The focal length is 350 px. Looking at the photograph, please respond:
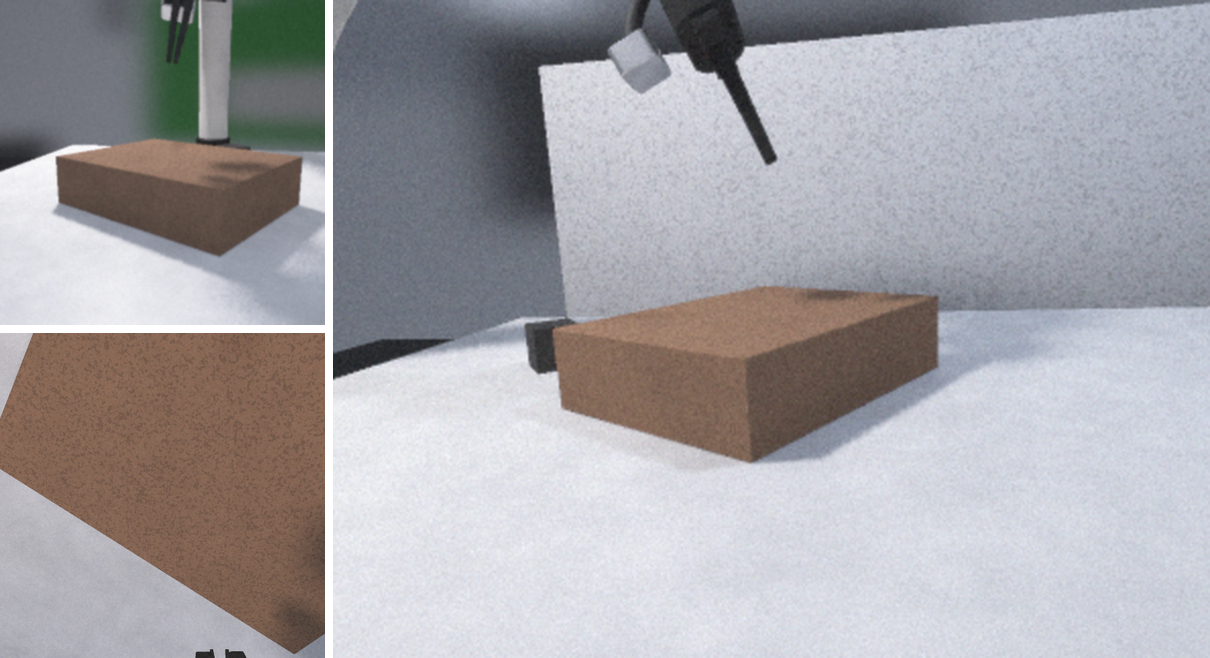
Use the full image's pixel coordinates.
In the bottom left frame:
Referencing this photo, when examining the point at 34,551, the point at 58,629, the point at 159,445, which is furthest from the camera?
the point at 58,629

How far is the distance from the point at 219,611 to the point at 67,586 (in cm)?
15.4

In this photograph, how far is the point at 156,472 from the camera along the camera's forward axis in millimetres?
207

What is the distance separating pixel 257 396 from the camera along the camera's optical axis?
175mm

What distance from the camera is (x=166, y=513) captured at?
21.8 centimetres

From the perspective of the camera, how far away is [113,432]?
0.200 m

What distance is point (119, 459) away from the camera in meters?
0.207

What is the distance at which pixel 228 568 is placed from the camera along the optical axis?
0.229m

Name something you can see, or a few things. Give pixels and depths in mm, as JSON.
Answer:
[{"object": "box", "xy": [219, 461], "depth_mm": 196}]

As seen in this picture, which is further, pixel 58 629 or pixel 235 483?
pixel 58 629

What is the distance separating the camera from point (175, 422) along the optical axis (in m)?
0.190

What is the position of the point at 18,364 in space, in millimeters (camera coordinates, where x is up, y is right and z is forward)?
(96, -105, 260)

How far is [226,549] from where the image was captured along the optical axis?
0.730 feet

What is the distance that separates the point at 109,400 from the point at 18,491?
164 millimetres

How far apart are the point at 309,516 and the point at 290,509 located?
12 millimetres

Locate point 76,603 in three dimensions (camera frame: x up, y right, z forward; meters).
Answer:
(-0.113, -0.089, 0.369)

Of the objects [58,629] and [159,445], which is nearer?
[159,445]

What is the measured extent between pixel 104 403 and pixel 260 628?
186 millimetres
